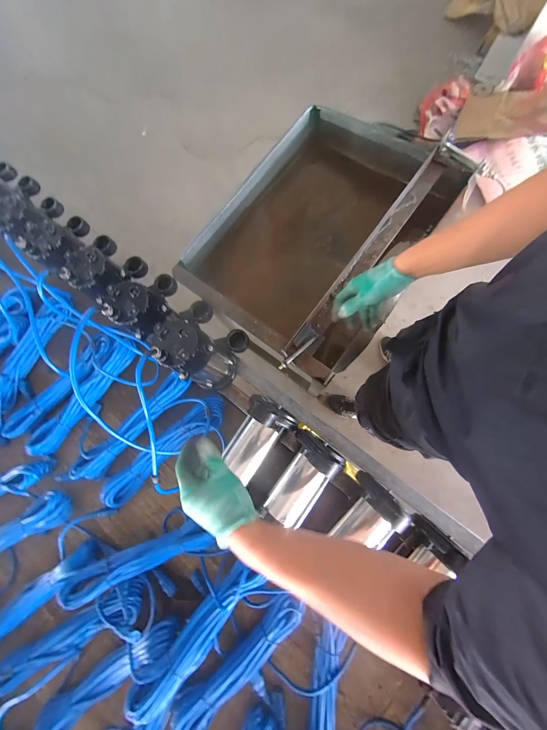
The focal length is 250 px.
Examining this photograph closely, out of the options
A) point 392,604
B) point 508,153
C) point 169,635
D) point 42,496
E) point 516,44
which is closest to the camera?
point 392,604

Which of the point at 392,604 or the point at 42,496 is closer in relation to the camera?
the point at 392,604

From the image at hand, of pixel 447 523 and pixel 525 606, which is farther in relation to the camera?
pixel 447 523

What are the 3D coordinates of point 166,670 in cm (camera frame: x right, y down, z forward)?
(-19.3, 55.3, 45.4)

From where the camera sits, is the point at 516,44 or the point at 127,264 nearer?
the point at 127,264

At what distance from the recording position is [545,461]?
0.568ft

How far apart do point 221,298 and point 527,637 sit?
2.383ft

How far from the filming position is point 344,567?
0.298m

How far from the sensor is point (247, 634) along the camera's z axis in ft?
1.670

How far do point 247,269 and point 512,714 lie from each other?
0.983 meters

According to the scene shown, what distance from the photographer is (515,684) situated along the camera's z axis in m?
0.183

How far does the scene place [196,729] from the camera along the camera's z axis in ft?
1.559

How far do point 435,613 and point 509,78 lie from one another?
2.409m

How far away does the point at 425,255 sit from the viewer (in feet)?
1.316

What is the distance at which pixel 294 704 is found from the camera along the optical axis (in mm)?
494

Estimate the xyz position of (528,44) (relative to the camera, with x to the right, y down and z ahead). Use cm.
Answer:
(129.3, -162.3, 127.2)

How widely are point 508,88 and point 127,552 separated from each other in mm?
2663

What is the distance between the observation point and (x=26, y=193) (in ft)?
2.651

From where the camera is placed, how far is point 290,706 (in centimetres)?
49.4

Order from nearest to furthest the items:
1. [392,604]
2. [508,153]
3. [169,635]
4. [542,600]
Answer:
1. [542,600]
2. [392,604]
3. [169,635]
4. [508,153]

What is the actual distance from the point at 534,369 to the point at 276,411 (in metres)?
0.381

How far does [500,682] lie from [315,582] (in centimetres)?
15.6

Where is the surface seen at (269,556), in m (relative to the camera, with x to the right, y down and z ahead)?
(-0.005, 0.226, 0.295)
